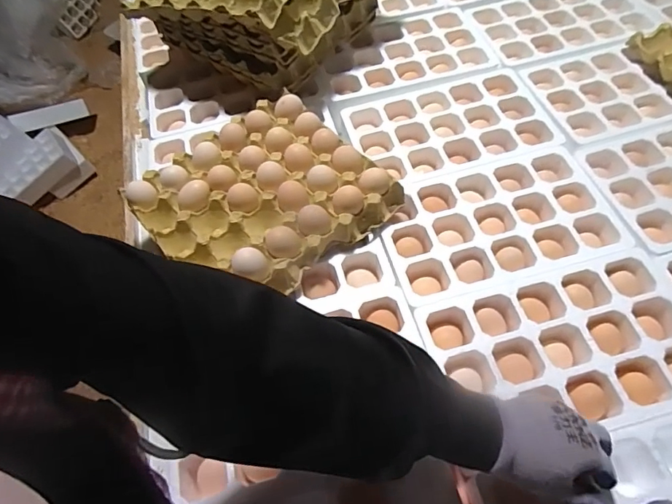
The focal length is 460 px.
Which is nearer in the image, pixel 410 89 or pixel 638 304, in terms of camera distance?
pixel 638 304

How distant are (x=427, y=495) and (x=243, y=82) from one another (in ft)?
2.270

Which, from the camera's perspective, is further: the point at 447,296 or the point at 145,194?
the point at 145,194

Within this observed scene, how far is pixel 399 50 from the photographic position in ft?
2.797

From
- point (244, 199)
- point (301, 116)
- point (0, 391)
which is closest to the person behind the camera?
point (0, 391)

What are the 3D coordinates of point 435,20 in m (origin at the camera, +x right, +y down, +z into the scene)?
(0.190, -0.441, 0.883)

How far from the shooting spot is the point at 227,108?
2.660 feet

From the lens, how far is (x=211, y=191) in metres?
0.637

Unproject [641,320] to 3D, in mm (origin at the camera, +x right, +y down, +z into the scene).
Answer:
(366, 82, 554)

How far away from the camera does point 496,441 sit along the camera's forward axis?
350mm

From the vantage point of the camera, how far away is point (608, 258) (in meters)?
0.571

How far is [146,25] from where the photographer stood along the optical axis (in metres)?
0.993

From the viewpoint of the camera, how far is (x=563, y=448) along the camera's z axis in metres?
0.368

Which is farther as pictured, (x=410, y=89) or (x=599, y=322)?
(x=410, y=89)

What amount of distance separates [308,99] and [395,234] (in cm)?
30.4

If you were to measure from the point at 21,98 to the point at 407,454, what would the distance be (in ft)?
8.983

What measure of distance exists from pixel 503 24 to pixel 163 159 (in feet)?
2.179

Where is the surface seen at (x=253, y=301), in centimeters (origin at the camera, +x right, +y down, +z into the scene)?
(-5.7, 3.5, 32.1)

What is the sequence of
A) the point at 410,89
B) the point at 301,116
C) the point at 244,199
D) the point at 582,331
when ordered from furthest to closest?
1. the point at 410,89
2. the point at 301,116
3. the point at 244,199
4. the point at 582,331

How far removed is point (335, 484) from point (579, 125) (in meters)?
0.627

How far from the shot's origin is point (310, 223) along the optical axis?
0.579 metres

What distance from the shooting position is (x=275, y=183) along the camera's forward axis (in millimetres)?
633

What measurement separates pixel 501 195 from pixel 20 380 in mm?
582
